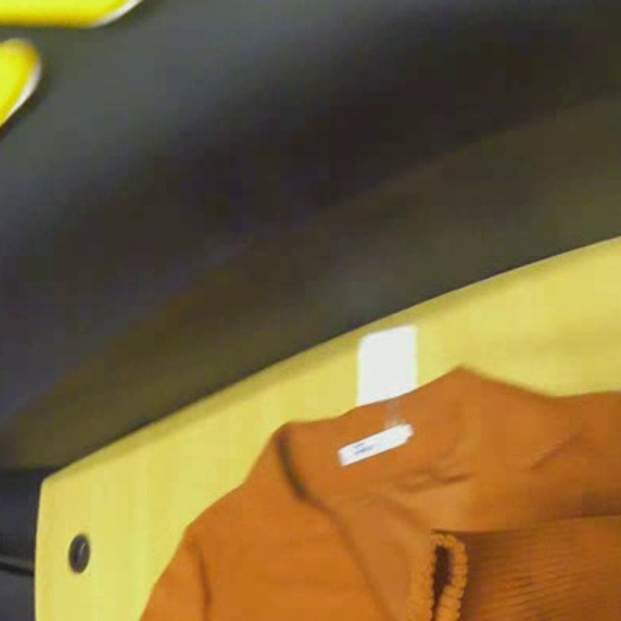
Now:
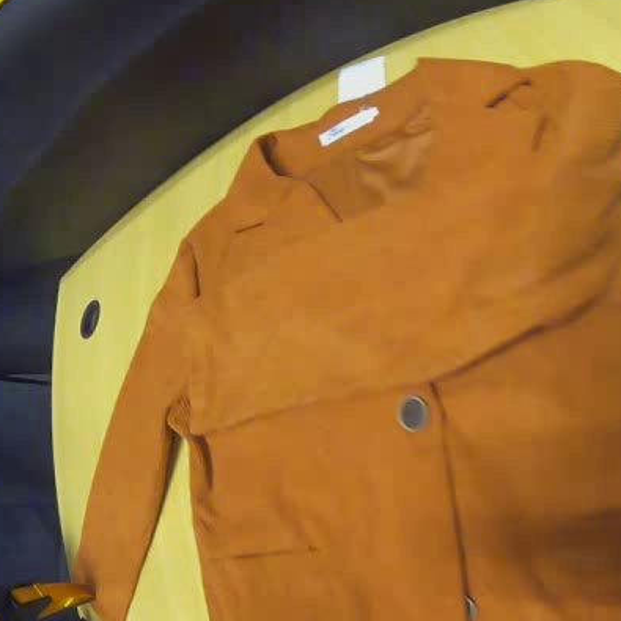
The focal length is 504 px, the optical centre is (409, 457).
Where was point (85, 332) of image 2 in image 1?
[74, 565]
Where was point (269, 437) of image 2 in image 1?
out of view
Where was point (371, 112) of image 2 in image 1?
[402, 431]
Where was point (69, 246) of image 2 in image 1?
[53, 456]
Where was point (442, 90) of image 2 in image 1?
[482, 424]
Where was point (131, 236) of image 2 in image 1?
[124, 474]
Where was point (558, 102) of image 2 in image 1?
[612, 476]
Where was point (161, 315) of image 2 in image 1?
[166, 599]
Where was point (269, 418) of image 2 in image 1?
out of view
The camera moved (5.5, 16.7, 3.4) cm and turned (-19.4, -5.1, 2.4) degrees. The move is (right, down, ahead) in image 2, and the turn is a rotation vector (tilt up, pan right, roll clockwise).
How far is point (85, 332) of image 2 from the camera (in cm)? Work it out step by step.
In image 1: (74, 565)
Lens distortion: too large to triangulate
Depth: about 55.8 cm
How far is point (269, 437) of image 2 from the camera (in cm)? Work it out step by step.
In image 1: out of view, so can't triangulate
Depth: about 36.8 cm
